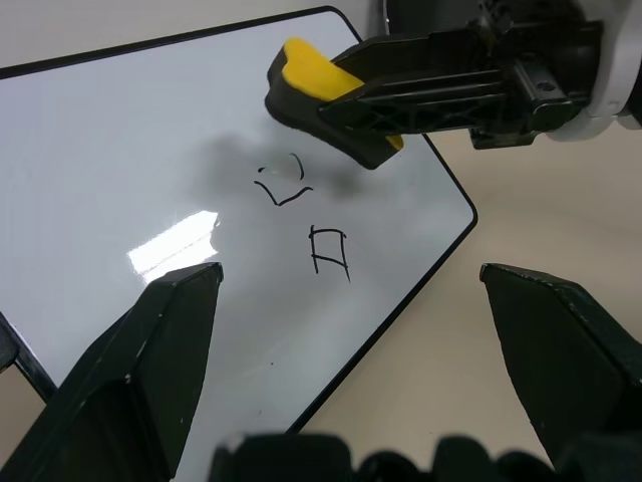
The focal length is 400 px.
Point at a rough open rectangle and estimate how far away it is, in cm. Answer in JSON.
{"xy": [282, 183], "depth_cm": 22.6}
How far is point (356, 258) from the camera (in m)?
0.23
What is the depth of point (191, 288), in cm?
8.3
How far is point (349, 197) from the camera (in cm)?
24.9
